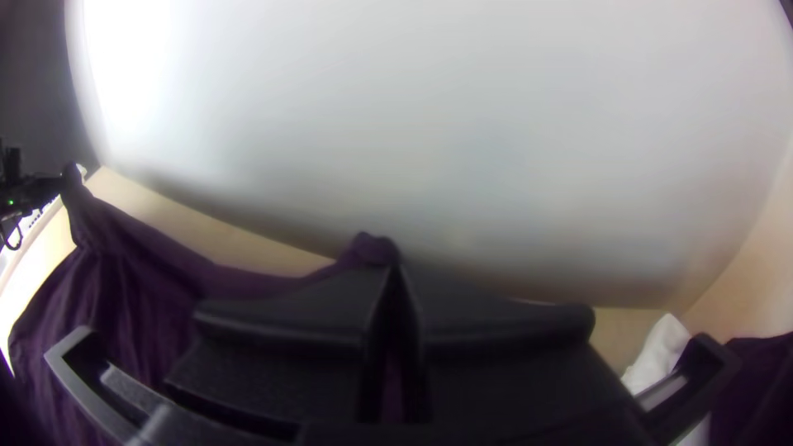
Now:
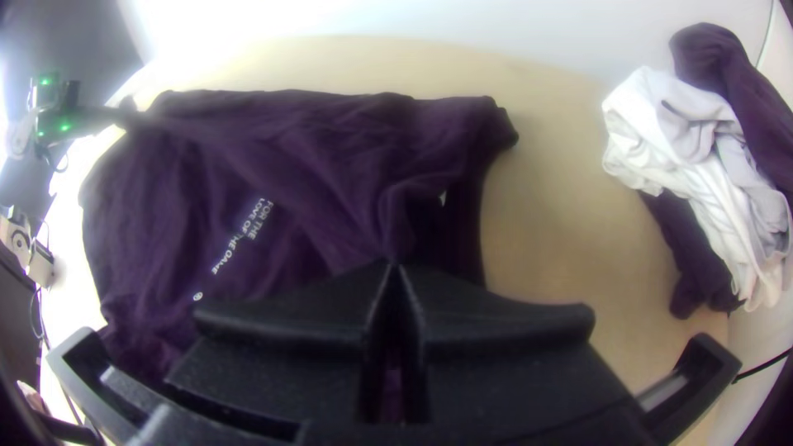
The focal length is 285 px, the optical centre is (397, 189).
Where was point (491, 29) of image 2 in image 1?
[436, 218]
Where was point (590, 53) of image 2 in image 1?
[582, 240]
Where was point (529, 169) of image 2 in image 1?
out of view
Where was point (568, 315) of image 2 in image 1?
on the gripper
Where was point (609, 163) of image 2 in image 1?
out of view
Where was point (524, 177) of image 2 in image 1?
out of view
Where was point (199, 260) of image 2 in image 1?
out of view
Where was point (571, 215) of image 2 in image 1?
out of view
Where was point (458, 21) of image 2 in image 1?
[386, 204]
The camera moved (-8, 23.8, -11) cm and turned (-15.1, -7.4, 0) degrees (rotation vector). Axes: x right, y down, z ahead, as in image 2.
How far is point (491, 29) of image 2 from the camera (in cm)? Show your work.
Match in image 1: (436, 218)
Lens distortion: too large to triangulate
Estimated depth ≈ 43.6 cm
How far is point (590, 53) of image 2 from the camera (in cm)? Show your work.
Match in image 1: (582, 240)
Lens distortion: too large to triangulate
Estimated depth ≈ 38.6 cm
